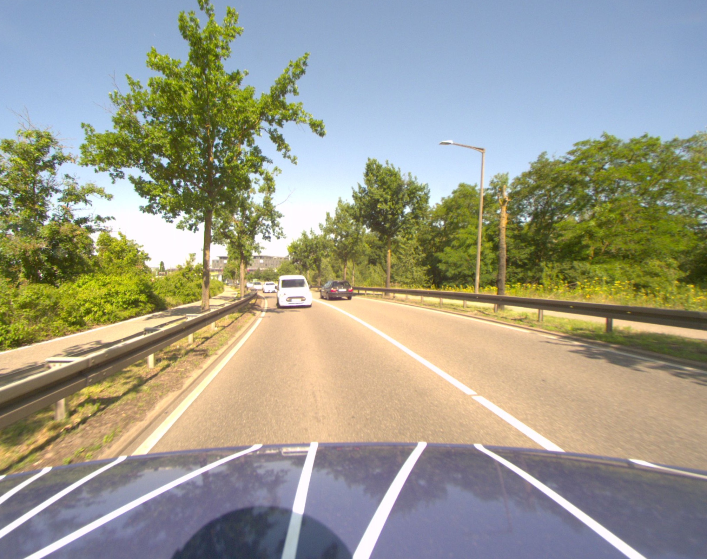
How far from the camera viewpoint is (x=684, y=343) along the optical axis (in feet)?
25.1

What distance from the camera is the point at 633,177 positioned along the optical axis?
24.9m

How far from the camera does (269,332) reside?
985cm

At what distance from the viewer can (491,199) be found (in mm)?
33107

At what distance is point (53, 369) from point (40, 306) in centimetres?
309

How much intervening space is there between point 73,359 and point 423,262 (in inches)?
1554

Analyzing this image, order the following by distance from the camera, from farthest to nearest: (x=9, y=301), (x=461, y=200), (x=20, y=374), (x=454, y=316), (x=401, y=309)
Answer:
(x=461, y=200)
(x=401, y=309)
(x=454, y=316)
(x=9, y=301)
(x=20, y=374)

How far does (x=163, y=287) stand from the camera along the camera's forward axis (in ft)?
51.1

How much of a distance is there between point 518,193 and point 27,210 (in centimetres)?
3227

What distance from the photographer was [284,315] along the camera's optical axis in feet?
47.1

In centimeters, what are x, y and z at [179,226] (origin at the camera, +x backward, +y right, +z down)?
(-1859, -1079, -326)

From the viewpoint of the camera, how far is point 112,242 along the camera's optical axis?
49.6ft

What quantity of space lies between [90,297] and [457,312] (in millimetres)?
12970

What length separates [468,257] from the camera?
29141mm

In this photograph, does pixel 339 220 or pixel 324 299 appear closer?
pixel 324 299

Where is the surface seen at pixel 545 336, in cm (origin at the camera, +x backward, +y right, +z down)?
(-844, 461, 140)

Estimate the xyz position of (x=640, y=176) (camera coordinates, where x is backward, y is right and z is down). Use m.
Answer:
(-26.37, 20.76, -7.54)

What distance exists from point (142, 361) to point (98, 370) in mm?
1034

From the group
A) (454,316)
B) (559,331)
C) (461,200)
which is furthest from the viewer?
(461,200)

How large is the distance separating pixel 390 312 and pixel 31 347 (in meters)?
12.1

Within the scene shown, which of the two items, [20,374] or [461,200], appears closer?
[20,374]

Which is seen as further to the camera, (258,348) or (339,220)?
(339,220)

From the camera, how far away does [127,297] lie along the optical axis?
1070cm
